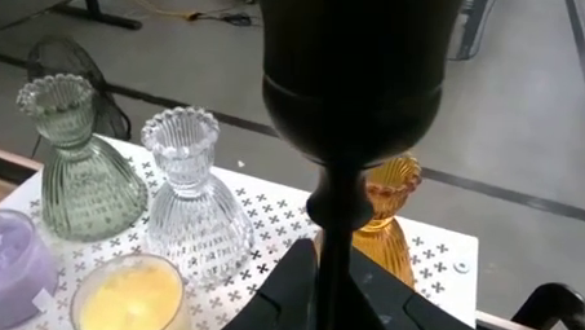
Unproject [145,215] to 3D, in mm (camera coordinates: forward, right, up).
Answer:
(288, -102, -35)

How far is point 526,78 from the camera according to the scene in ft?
8.395

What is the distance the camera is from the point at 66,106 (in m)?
0.233

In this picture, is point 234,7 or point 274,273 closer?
point 274,273

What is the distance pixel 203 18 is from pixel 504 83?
203.8cm

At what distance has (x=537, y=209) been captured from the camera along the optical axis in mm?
1722

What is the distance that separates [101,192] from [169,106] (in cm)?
202.6

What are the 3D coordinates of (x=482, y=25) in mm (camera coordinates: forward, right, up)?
(2819, 1257, 922)

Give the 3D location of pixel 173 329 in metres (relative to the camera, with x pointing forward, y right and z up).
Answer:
(0.186, -0.054, -0.075)

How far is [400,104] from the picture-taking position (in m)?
0.072

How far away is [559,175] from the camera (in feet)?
6.216

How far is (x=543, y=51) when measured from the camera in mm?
2851

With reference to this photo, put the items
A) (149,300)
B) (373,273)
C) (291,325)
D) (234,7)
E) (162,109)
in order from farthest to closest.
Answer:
(234,7) → (162,109) → (149,300) → (373,273) → (291,325)

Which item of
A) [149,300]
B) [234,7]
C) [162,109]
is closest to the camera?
[149,300]

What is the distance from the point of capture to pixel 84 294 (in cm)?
19.5

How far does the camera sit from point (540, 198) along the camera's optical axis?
69.70 inches

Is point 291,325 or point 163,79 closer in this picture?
point 291,325

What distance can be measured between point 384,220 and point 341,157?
0.137 metres

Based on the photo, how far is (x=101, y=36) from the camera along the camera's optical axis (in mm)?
2742

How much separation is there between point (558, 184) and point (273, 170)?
126.4 cm

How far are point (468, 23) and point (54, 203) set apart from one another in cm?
289.0

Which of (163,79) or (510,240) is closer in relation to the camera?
(510,240)

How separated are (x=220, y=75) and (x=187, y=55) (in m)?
0.324
